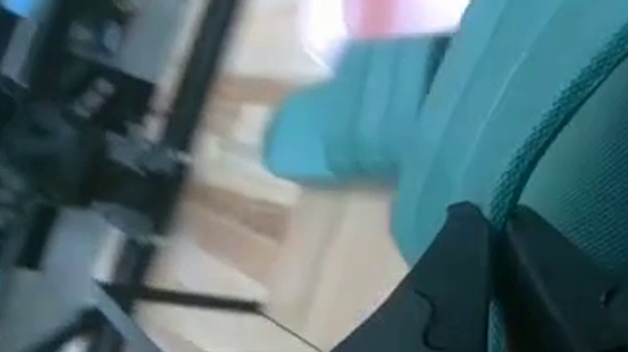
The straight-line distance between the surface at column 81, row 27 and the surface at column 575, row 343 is 125.0 cm.
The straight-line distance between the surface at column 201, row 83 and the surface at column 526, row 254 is 82.4 cm.
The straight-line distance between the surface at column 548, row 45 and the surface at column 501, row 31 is 2.0 cm.
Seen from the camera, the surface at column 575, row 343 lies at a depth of 6.1 cm.
